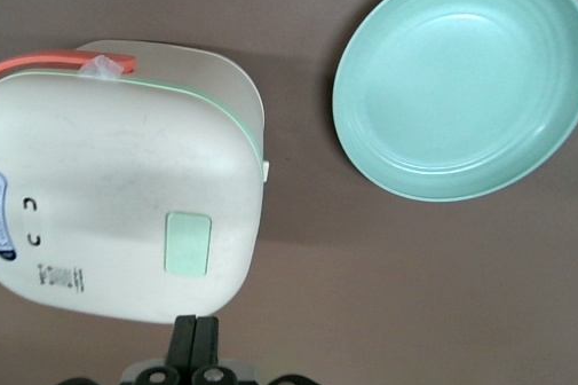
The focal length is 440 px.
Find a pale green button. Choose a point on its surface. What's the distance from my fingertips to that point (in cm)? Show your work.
Where the fingertips would meet: at (200, 329), depth ≈ 15.5 cm
Pale green button: at (189, 230), depth ≈ 25.2 cm
Forward = object depth − fingertip depth = 25.2 − 15.5 = 9.7 cm
Right of the fingertips ≈ -1.2 cm
Down from the fingertips ≈ -2.3 cm
Straight-line distance = √(forward² + right² + down²) = √(9.7² + (-1.2)² + (-2.3)²) = 10.0 cm
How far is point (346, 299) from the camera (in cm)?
49.4
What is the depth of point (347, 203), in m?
0.439
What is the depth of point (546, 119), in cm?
36.6
